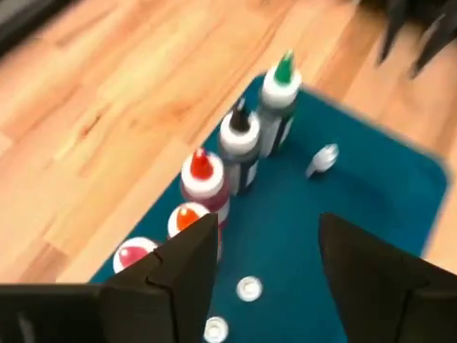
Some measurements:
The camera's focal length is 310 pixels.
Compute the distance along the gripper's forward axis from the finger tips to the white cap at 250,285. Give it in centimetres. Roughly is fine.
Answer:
12cm more.
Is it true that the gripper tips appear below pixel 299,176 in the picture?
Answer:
Yes.
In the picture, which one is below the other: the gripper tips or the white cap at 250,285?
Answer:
In the picture, the white cap at 250,285 is below the gripper tips.
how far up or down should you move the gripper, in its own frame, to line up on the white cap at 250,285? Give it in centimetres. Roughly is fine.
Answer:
The gripper should go 12cm down.
